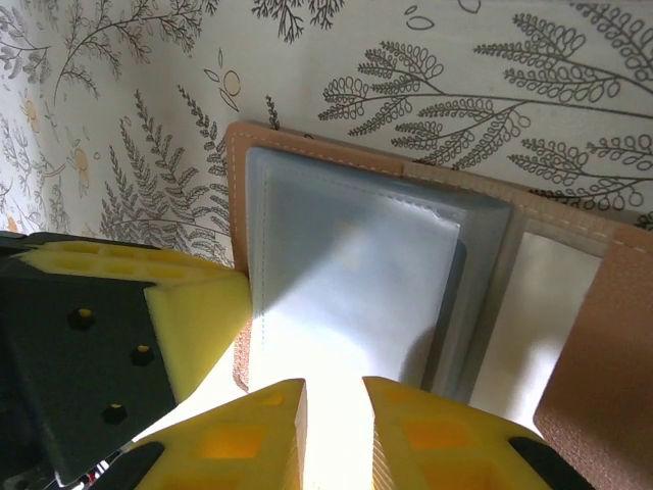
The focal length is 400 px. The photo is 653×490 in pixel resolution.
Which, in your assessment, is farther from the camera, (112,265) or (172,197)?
(172,197)

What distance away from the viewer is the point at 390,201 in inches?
3.32

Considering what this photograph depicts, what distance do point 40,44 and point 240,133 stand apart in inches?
5.88

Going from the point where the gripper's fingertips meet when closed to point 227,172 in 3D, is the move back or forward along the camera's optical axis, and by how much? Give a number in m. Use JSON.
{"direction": "forward", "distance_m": 0.040}

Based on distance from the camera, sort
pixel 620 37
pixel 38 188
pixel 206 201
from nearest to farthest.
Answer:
pixel 620 37
pixel 206 201
pixel 38 188

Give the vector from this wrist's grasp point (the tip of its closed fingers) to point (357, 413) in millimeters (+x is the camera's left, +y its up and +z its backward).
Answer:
(-7, -12, -20)

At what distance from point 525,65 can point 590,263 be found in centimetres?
3.8

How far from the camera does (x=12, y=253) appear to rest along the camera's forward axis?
4.31 inches

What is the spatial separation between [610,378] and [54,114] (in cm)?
25.3

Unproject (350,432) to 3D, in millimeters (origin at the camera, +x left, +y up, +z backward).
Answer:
(-6, -56, -118)

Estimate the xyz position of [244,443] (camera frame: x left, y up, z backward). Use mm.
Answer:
(15, -36, -71)

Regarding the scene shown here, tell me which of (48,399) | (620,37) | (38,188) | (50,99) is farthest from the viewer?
(38,188)

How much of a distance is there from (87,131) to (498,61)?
0.612ft

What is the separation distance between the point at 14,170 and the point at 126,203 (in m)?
0.15

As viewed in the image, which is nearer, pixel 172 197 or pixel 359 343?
pixel 359 343

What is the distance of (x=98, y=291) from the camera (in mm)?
97

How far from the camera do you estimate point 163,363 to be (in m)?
0.11

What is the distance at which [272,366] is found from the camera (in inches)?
5.21

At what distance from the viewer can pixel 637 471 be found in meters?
0.07

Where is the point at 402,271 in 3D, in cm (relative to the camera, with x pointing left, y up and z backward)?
(-1.6, -0.6, -8.8)

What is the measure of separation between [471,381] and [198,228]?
0.11 m

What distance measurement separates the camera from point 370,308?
97mm

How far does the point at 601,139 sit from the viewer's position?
0.07 metres

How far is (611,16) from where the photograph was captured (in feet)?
0.21

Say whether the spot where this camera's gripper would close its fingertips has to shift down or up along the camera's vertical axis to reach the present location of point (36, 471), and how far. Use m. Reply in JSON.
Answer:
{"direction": "down", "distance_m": 0.025}

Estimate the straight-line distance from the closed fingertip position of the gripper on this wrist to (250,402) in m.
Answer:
0.02

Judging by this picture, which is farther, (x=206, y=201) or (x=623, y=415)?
(x=206, y=201)
